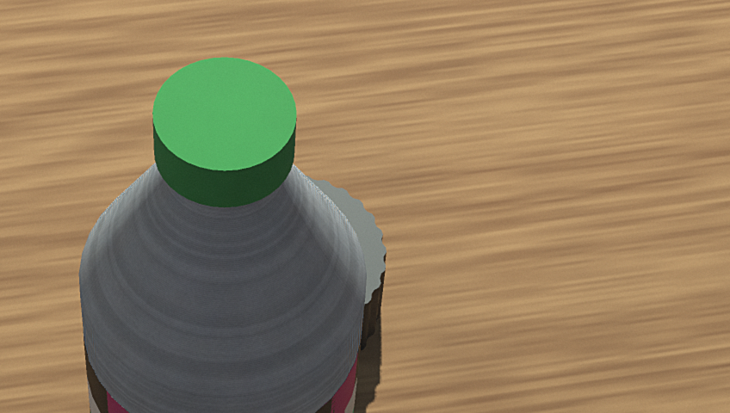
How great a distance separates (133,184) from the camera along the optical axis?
19.27 inches

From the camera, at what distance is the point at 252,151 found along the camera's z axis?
17.54 inches

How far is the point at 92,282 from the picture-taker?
49.0 cm

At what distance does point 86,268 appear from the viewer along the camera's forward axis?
0.494 m

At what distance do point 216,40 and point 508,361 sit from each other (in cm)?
15.3

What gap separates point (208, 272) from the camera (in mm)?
466

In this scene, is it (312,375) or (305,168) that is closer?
(312,375)

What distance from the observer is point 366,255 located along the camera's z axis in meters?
0.642

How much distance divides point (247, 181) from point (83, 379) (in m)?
0.212

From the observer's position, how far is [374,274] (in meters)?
0.638

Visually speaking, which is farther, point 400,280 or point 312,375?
point 400,280

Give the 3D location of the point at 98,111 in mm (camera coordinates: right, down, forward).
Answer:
(-86, -31, 701)

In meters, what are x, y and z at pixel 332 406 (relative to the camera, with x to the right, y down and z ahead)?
(-0.008, 0.047, 0.510)

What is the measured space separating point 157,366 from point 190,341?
0.036 feet

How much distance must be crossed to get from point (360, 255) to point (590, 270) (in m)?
0.188

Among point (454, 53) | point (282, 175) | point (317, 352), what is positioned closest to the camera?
point (282, 175)

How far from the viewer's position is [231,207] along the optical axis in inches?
17.98
